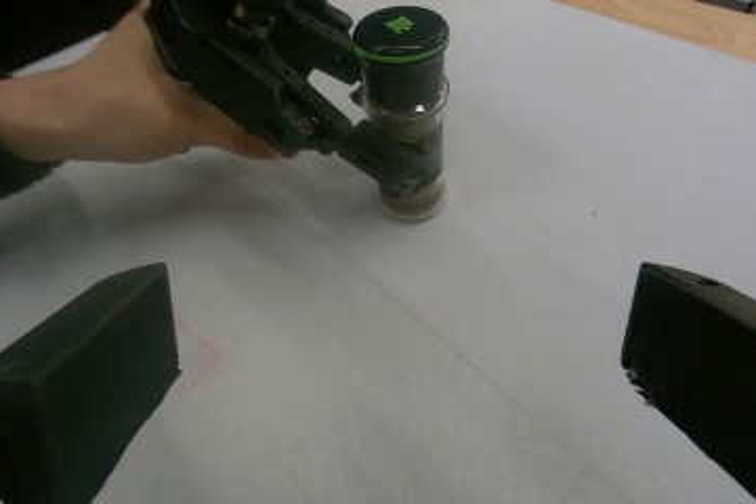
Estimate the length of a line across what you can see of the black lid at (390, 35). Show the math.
Real size ≈ 3.8 cm
Edges: (355, 35), (448, 35)
Size in the image = 448 − 355 = 93 px
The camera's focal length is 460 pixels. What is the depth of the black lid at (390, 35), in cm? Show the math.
Distance = focal length × real size ÷ size in the image = 460 × 3.8 ÷ 93 = 18.8 cm
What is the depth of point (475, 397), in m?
0.20
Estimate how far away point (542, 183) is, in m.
0.27
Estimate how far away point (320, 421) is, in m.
0.21
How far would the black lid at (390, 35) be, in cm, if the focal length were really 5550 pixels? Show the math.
Distance = focal length × real size ÷ size in the image = 5550 × 3.8 ÷ 93 = 226.8 cm
